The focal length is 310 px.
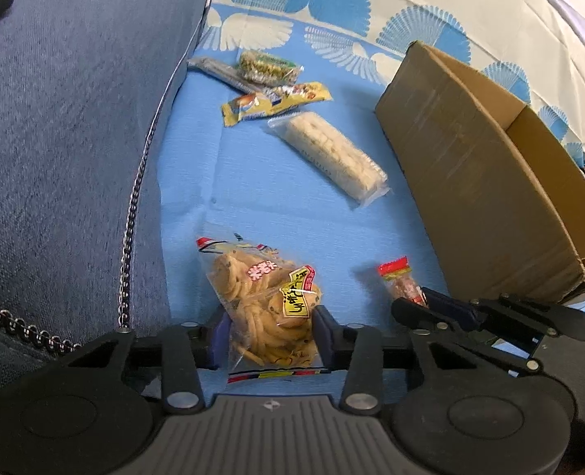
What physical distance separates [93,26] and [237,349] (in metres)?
0.18

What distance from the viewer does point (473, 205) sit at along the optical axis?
238 mm

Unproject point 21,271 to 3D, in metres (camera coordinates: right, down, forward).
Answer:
(-0.083, 0.010, 0.065)

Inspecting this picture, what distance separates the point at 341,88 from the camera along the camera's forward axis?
0.42 metres

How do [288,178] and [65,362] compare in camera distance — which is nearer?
[65,362]

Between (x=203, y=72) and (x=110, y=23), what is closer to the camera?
(x=110, y=23)

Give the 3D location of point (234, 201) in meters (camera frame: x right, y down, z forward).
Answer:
(-0.047, -0.030, 0.244)

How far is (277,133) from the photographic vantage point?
0.30 m

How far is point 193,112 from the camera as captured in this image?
0.986 ft

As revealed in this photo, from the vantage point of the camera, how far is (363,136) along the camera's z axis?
361mm

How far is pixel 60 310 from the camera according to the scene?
83 millimetres

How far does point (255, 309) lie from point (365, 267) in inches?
5.10

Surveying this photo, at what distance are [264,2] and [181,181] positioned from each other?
0.46 metres

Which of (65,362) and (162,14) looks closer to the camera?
(65,362)

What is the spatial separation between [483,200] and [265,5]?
20.37 inches

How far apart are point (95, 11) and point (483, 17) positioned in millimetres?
803

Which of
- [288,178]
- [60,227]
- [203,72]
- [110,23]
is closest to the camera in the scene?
[60,227]

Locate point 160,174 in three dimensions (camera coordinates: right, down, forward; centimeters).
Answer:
(-11.3, -5.4, 24.1)

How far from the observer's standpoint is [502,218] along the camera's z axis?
20.5 cm

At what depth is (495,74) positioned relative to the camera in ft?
1.95

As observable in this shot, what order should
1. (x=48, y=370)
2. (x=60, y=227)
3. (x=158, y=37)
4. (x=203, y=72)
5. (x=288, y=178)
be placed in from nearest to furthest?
(x=48, y=370), (x=60, y=227), (x=158, y=37), (x=288, y=178), (x=203, y=72)

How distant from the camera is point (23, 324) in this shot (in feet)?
0.20

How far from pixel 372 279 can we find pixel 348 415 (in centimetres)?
19.1
